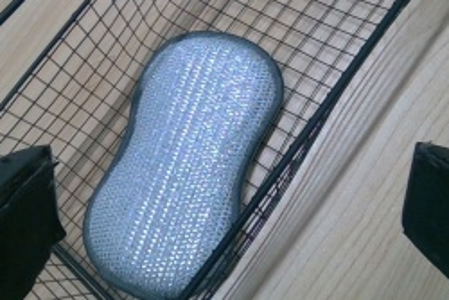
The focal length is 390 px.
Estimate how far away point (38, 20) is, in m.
0.339
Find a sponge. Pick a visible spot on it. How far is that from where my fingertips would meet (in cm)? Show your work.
Where the fingertips would meet: pixel (222, 164), depth ≈ 11.4 cm
Sponge: pixel (189, 160), depth ≈ 23.7 cm
Ahead = object depth − fingertip depth = 23.7 − 11.4 = 12.3 cm
Right of the fingertips ≈ -0.9 cm
Down from the fingertips ≈ 0.6 cm
Straight-line distance = √(ahead² + right² + down²) = √(12.3² + (-0.9)² + 0.6²) = 12.3 cm
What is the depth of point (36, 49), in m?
0.329
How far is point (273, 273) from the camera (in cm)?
22.3
